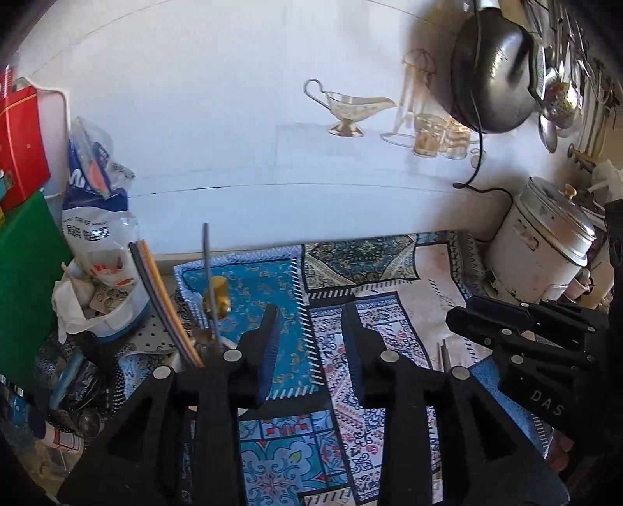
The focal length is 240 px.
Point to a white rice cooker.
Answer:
(545,241)

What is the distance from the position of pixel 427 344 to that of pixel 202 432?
1.300 feet

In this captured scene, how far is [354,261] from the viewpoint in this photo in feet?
1.533

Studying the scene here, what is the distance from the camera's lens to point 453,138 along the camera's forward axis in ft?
1.091

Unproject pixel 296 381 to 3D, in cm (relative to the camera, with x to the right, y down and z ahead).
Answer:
(-2.2, 18.3, 30.0)

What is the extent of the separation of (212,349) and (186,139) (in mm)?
272

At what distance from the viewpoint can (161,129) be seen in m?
0.249

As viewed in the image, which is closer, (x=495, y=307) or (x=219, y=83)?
(x=495, y=307)

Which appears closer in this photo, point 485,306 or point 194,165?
point 485,306

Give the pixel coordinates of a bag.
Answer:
(94, 218)

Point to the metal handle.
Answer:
[208, 273]

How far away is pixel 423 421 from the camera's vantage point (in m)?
0.048

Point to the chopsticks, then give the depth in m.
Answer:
(156, 288), 0.206 m

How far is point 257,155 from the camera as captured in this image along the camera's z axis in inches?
12.29

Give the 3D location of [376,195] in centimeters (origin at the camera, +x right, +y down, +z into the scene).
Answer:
(11.0, -9.5, 39.2)

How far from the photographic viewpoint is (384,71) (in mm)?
249

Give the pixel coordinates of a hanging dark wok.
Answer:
(495, 78)

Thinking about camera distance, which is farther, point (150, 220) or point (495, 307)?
point (150, 220)

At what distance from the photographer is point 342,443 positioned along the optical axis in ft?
0.768

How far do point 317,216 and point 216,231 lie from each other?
174mm

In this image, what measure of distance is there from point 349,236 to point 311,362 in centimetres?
23.5

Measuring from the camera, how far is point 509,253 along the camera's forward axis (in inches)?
15.78
